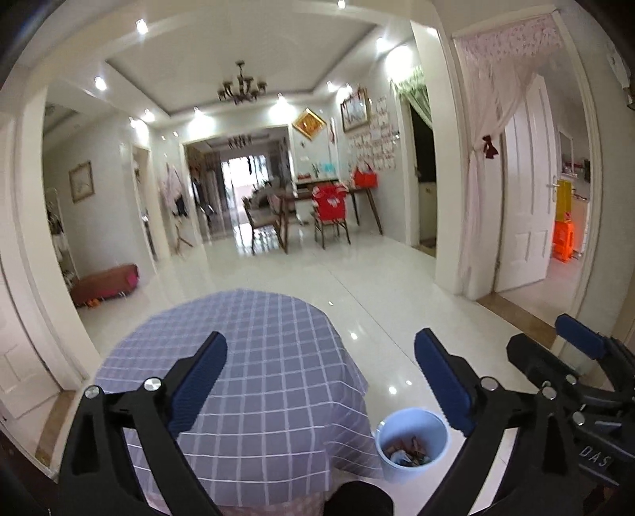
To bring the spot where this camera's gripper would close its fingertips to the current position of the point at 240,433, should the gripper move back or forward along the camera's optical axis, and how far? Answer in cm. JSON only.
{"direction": "forward", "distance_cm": 11.8}

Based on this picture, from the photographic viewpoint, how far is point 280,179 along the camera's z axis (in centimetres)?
500.4

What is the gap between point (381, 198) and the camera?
3264 mm

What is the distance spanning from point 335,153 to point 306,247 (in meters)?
2.24

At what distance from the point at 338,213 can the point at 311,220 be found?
5.049ft

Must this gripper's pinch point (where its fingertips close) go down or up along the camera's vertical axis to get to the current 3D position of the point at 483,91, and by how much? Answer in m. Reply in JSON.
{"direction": "up", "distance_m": 1.124}

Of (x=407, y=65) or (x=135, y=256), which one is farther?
(x=135, y=256)

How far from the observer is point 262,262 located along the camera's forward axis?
2.98 meters

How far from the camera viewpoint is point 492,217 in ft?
4.66

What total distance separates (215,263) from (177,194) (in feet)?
5.72

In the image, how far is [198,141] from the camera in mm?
3810

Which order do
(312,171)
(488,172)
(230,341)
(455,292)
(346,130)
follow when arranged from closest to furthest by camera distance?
(230,341)
(488,172)
(455,292)
(346,130)
(312,171)

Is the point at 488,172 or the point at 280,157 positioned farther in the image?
the point at 280,157

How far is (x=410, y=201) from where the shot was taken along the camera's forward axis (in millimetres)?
2738

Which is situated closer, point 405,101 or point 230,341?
point 230,341

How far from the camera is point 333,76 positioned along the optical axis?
2.88 m

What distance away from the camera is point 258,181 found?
4943 millimetres

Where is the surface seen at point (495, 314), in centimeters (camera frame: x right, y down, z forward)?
(128.6, 36.2, 143.4)

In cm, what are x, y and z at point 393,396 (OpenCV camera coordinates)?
(35.3, 63.7, 102.2)

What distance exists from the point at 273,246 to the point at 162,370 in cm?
326.2

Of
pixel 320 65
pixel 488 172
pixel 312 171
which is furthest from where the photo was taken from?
pixel 312 171

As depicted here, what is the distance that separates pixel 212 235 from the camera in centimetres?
453.2

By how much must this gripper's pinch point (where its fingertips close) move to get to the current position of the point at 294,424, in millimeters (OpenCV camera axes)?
(-32, 169, 133)

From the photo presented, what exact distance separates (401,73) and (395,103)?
413mm

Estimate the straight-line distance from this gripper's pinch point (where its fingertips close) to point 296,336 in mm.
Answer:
339

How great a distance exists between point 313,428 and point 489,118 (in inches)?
67.82

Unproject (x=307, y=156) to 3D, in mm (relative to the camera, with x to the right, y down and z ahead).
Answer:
(-240, -2116, 4467)
